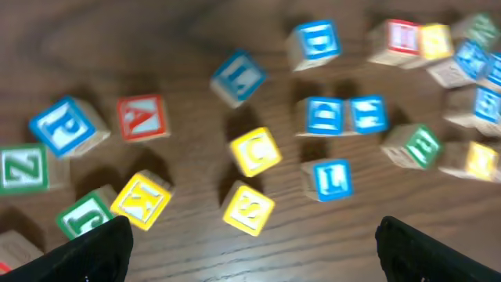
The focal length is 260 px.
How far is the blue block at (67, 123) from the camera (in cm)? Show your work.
True size ≈ 3.1 cm
Edge pixels: (43, 142), (82, 112)
Size in pixels = √((82 − 43)² + (142 − 112)²) = 49 px
Depth = focal length × true size ÷ size in pixels = 260 × 3.1 ÷ 49 = 16.4 cm
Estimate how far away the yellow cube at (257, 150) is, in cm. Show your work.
True size ≈ 3.2 cm
Edge pixels: (236, 161), (274, 142)
Size in pixels = √((274 − 236)² + (161 − 142)²) = 42 px
Depth = focal length × true size ÷ size in pixels = 260 × 3.2 ÷ 42 = 19.8 cm
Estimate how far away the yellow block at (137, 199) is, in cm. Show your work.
True size ≈ 3.0 cm
Edge pixels: (123, 189), (159, 214)
Size in pixels = √((159 − 123)² + (214 − 189)²) = 44 px
Depth = focal length × true size ÷ size in pixels = 260 × 3.0 ÷ 44 = 17.7 cm
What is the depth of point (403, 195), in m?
0.256
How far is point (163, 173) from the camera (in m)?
0.209
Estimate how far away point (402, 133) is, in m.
0.238
